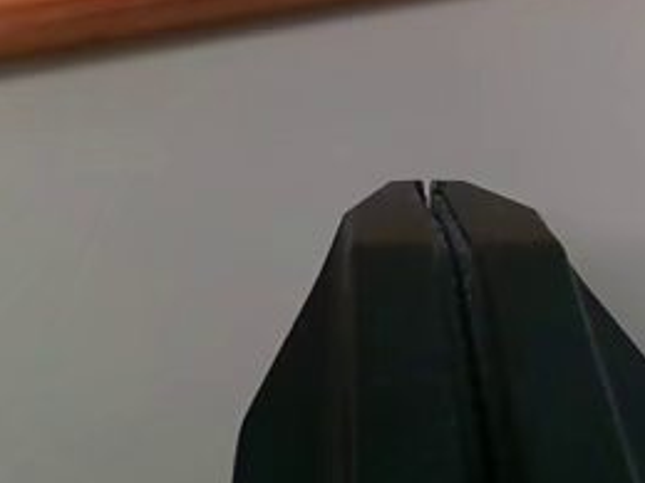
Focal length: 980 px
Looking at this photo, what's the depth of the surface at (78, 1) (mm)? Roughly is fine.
123
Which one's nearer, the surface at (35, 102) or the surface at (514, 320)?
surface at (514, 320)
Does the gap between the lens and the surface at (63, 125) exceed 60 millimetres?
Yes
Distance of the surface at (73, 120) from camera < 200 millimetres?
Yes
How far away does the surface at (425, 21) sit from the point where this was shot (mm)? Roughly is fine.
142
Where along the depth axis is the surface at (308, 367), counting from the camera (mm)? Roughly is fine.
70
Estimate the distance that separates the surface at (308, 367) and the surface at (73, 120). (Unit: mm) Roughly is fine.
68
